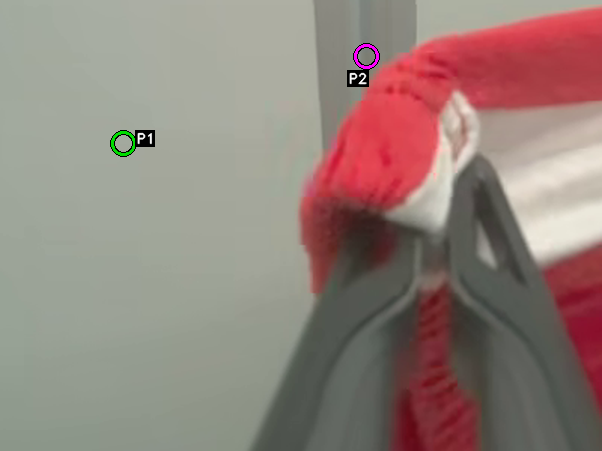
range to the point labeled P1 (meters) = 0.363
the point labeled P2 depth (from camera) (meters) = 0.376
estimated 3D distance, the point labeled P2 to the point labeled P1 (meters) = 0.127
